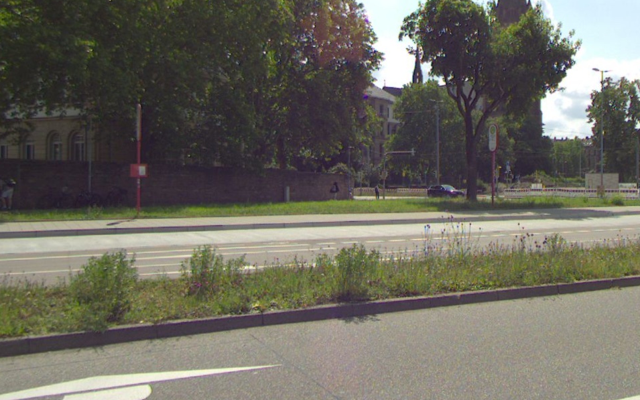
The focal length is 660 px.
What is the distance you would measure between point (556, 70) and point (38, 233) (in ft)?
80.9

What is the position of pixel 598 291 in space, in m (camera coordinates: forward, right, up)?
(8.06, 3.47, -1.09)

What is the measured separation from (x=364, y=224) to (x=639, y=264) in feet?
38.5

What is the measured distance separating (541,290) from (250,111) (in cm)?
3821

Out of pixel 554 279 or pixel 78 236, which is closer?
pixel 554 279

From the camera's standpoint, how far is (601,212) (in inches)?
1033

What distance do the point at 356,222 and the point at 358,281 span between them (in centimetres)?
1388

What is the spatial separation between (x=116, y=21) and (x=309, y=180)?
82.6 feet

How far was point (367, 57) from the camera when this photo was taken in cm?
4573

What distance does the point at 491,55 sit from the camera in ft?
107

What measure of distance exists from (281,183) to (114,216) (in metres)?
28.0

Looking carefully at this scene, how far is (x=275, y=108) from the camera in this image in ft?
153

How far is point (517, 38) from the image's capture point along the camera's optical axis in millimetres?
31969

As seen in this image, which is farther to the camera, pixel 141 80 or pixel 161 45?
pixel 141 80

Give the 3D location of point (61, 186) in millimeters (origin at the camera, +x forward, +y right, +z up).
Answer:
(33363, -12644, 653)

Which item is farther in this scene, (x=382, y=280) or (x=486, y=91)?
(x=486, y=91)

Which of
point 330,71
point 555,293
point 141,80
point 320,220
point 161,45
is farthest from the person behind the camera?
point 330,71

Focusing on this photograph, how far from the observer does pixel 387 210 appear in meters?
24.3

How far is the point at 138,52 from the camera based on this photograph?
31414 millimetres

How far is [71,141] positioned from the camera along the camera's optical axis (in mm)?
51457

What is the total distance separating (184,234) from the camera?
17.5 m

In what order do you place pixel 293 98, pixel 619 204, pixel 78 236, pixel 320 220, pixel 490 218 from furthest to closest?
pixel 293 98, pixel 619 204, pixel 490 218, pixel 320 220, pixel 78 236

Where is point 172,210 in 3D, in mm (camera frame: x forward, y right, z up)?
(22566, -4918, -329)
